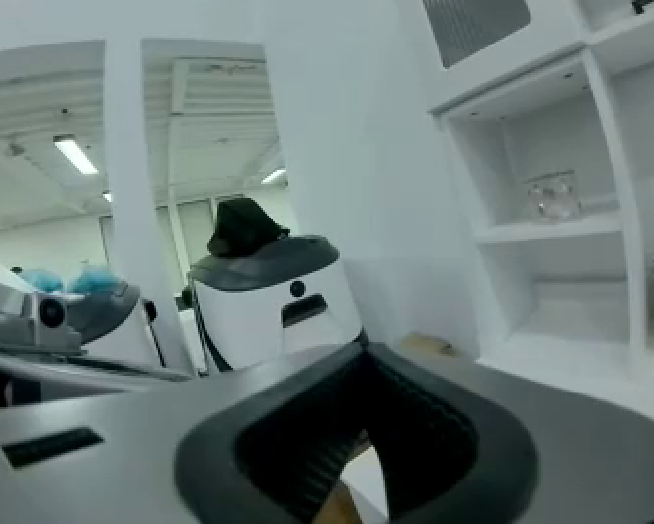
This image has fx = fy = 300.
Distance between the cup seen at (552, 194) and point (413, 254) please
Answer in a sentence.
The actual distance between the cup seen at (552, 194) and point (413, 254) is close to 61.9 cm.
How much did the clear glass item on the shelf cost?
I can't tell what the clear glass item cost from a photo.
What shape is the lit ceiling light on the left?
It is a long, narrow rectangle.
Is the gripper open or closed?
The gripper looks open, with a gap visible between its dark fingers.
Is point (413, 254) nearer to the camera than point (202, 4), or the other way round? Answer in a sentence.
Between point (202, 4) and point (413, 254), the one more in the foreground is point (413, 254).
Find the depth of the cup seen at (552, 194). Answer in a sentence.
Judging by eye, the cup seen at (552, 194) is 37.6 cm from the camera.
